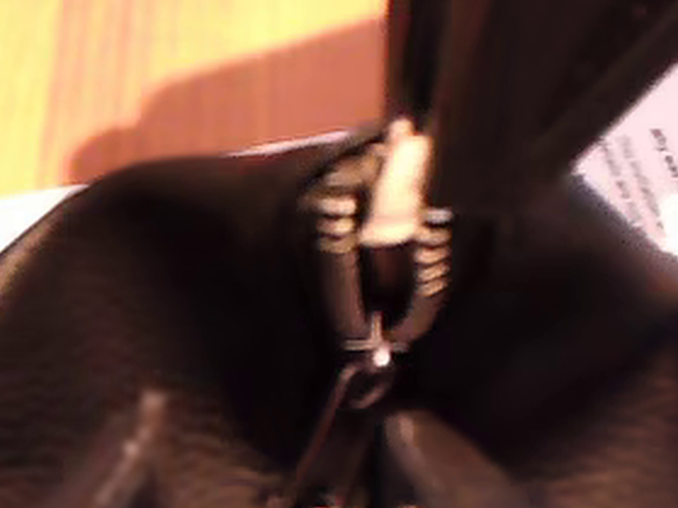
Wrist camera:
(1) i need the depth for point <460, 494>
Use cm.
Solution: 10.5 cm
(2) which is nearer, point <297, 81> or point <501, 450>
Solution: Point <501, 450>
(3) What depth would a depth sensor at the camera report for point <431, 414> in cm?
Solution: 12.7 cm
(4) between point <110, 448> and point <76, 76> which is further from camera
Solution: Point <76, 76>
(5) What distance separates point <460, 494> from point <110, 448> in cm?
Solution: 3.6 cm
(6) What's the range from the camera to point <66, 86> in cm?
Solution: 27.5 cm
(7) Tell me the distance between point <66, 86> and point <501, 450>. Use cm.
Solution: 18.2 cm
